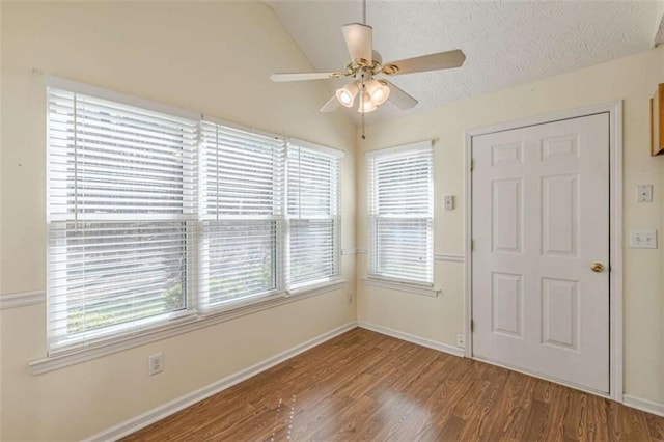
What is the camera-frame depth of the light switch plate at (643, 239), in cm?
213.8
